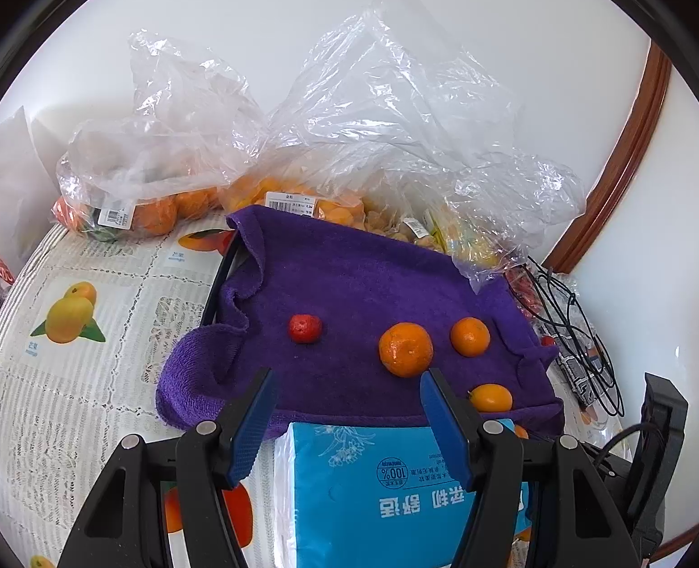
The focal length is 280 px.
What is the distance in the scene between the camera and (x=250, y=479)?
0.128m

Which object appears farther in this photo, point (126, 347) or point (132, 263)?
point (132, 263)

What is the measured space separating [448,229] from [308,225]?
0.526ft

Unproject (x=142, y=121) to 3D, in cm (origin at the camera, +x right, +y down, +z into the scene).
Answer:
(-15.5, -12.6, 13.8)

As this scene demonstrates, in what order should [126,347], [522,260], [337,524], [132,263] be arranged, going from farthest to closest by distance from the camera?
[522,260] > [132,263] > [126,347] > [337,524]

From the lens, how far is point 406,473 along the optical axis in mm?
107

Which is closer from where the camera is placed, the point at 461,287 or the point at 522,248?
the point at 522,248

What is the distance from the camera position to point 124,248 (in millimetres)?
209

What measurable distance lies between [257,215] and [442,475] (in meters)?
0.263

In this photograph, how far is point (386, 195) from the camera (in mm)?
301

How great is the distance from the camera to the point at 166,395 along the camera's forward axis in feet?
0.428

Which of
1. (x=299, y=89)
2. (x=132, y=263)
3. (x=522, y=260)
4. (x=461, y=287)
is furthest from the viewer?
(x=461, y=287)

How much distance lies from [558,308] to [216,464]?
20.00 inches

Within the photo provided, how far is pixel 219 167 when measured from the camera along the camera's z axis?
0.162 metres

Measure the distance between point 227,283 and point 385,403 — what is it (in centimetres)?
15.1

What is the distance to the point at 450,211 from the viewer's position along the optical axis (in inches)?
11.18

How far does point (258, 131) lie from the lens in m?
0.168

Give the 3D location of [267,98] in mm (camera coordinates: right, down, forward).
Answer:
(-110, -255, 305)

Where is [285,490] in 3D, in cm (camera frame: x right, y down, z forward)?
(-3.0, 9.4, 9.9)

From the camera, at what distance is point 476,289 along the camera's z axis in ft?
0.914

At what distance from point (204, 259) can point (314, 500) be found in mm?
225

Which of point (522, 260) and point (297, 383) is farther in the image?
point (522, 260)

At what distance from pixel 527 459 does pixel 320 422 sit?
0.104 metres
